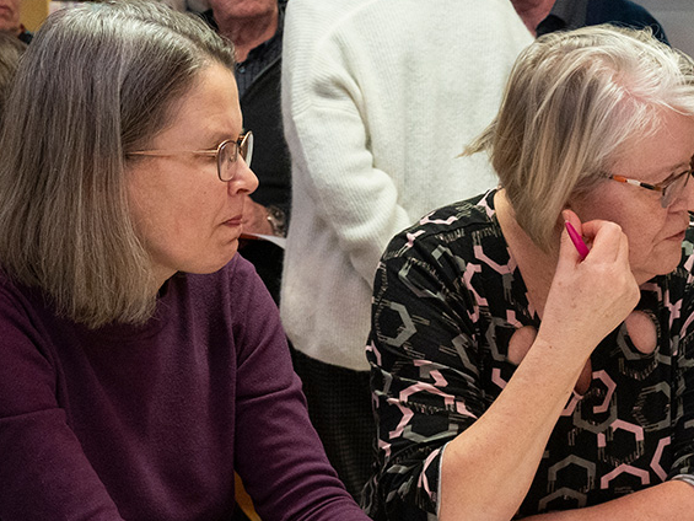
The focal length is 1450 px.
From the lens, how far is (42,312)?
5.74 ft

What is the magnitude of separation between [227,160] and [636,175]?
0.53 m

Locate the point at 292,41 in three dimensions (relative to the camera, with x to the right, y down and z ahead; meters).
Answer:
(-0.09, -0.40, 2.77)

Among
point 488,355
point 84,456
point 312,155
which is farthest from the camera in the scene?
point 312,155

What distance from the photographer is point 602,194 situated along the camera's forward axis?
1.92 metres

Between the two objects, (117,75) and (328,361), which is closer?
(117,75)

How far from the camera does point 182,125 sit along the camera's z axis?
1780 millimetres

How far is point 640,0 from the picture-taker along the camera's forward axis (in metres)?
6.04

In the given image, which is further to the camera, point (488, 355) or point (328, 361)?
point (328, 361)

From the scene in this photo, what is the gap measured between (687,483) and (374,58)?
3.88 ft

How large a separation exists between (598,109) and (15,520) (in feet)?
2.89

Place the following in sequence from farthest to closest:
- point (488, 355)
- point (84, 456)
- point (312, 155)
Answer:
point (312, 155)
point (488, 355)
point (84, 456)

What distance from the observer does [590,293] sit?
183 centimetres

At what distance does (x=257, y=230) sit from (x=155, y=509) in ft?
3.74

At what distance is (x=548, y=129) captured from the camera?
6.35ft

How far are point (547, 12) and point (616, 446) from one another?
6.34 feet

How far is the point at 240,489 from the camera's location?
2222mm

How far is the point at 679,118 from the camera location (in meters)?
1.90

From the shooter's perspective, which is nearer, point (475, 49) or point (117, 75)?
point (117, 75)

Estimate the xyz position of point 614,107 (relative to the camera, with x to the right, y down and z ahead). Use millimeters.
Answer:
(351, -201, 1897)

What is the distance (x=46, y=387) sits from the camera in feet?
5.54

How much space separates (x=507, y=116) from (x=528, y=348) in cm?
32

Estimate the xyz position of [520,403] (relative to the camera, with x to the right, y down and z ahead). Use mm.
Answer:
(216, 179, 1807)
